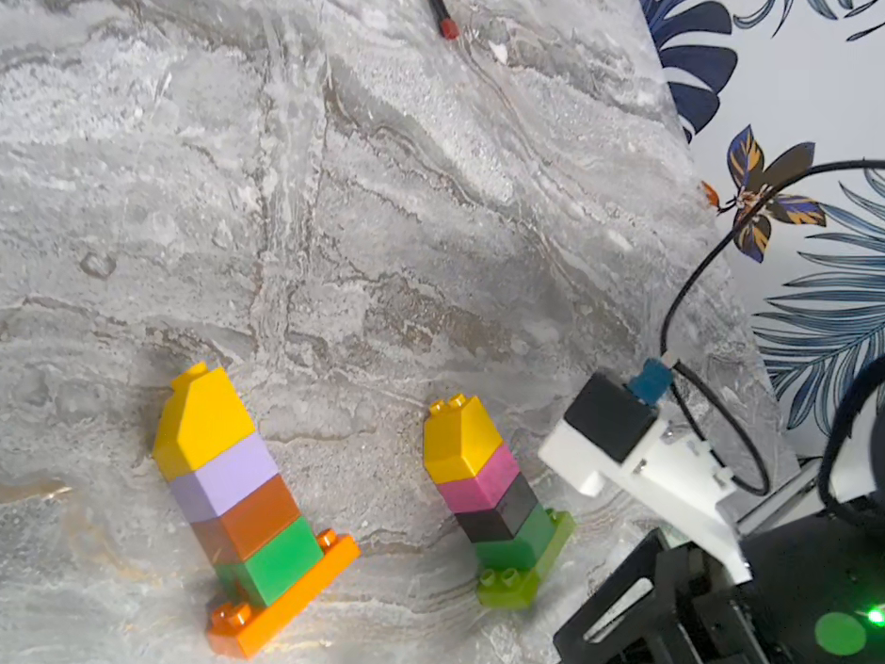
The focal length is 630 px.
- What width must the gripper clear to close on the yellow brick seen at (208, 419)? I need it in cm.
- 3.8 cm, roughly.
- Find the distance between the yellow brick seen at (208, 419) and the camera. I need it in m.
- I'd estimate 0.253 m.
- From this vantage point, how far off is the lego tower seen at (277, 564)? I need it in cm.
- About 25.5 cm.
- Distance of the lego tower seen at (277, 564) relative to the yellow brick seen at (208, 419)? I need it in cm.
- About 6.1 cm.
